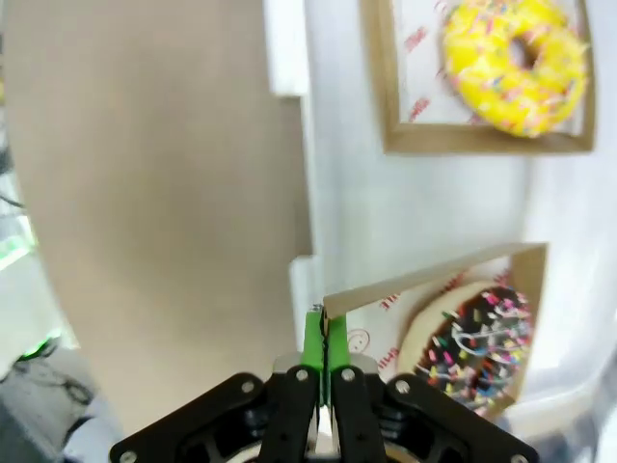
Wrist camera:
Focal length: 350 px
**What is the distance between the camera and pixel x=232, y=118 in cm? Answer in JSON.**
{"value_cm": 20.5}

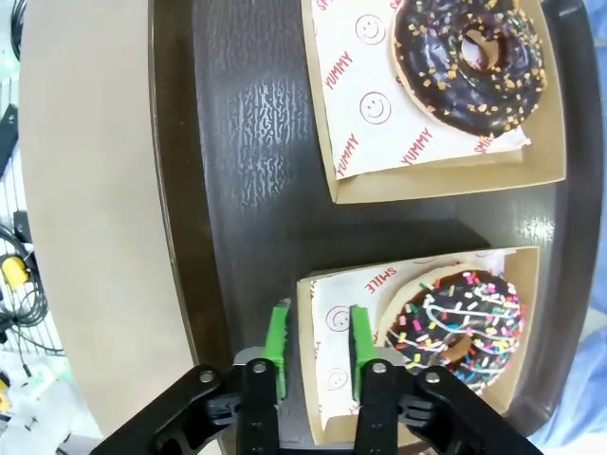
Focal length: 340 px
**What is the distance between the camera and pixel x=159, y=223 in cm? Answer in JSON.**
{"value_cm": 39.8}

